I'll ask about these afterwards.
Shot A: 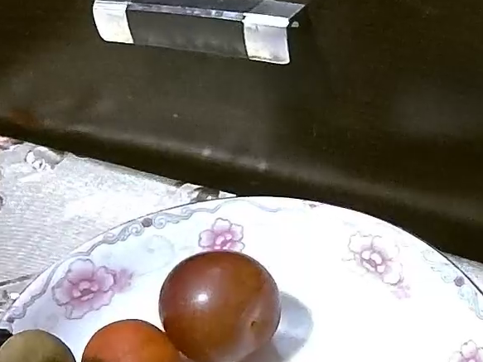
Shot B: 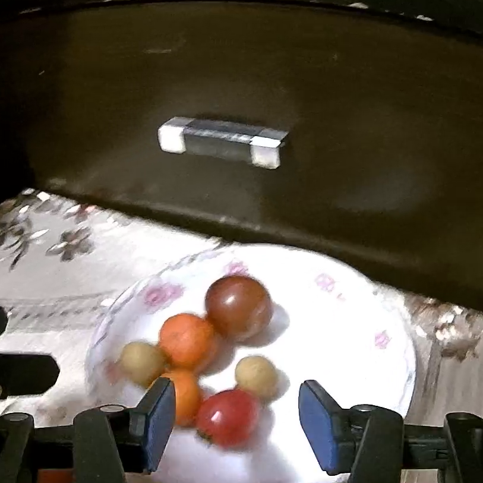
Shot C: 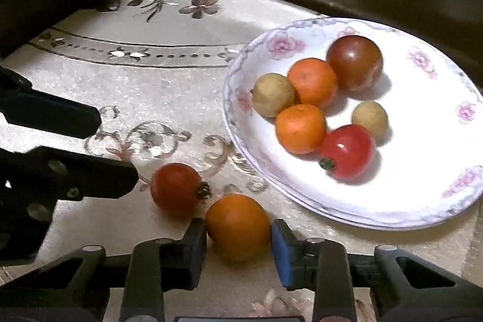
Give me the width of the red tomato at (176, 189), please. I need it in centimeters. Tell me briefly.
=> Somewhere near 2.9 centimeters.
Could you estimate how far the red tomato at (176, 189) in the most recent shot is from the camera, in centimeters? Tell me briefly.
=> It's roughly 16.9 centimeters from the lens.
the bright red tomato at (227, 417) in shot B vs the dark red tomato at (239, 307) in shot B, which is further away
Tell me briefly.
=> The dark red tomato.
